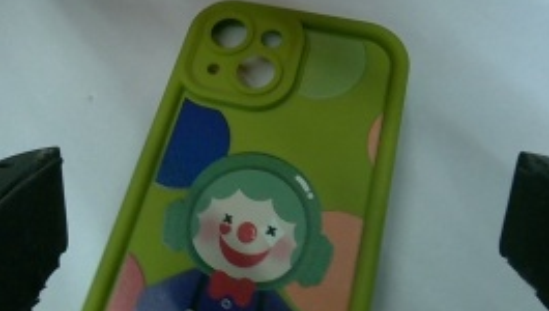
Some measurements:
Let me know the depth of the spot at (x=224, y=9). Answer in cm.
15.5 centimeters
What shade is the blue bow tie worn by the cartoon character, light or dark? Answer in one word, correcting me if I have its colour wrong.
Red
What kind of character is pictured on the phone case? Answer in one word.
Clown
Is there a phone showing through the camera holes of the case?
No, the case looks empty.
Depth to the spot at (x=195, y=61), please. Answer in cm.
14.9 centimeters
